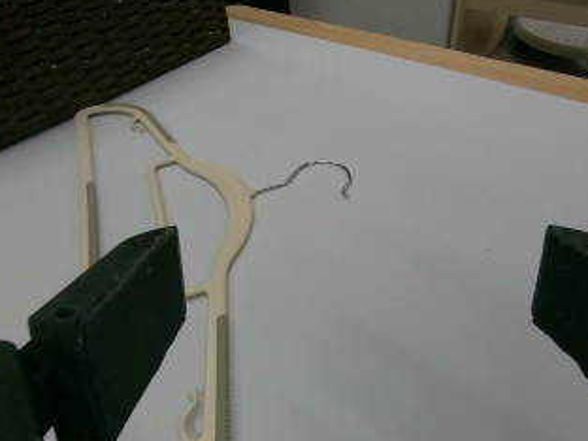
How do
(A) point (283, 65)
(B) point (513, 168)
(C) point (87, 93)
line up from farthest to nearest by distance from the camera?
1. (A) point (283, 65)
2. (C) point (87, 93)
3. (B) point (513, 168)

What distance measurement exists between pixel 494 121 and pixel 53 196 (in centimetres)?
38.5

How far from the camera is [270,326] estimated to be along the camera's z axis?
0.783ft

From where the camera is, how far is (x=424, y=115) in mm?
376

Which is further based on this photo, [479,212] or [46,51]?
[46,51]

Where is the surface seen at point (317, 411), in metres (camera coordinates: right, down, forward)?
(0.012, 0.094, 0.201)

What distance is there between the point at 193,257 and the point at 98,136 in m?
0.206

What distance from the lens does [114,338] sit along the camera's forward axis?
7.0 centimetres

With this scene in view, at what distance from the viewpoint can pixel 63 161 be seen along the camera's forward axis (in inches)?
15.27

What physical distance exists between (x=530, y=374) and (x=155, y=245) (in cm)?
20.0

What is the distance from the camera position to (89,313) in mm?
65

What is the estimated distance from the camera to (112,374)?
0.069 meters

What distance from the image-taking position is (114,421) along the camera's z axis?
70 millimetres

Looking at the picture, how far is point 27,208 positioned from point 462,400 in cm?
34.5

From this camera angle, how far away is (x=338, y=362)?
21.7 cm

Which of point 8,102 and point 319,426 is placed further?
point 8,102

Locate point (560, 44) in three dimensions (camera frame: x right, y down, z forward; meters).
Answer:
(1.053, -0.696, 1.533)

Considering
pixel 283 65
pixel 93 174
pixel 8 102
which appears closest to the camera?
pixel 93 174

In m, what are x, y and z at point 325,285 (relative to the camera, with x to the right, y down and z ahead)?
(0.020, 0.040, 0.255)

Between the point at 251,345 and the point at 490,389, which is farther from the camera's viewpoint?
the point at 251,345

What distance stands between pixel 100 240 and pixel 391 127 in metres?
0.257

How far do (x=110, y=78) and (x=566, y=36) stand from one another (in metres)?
1.792

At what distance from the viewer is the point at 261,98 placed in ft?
1.419
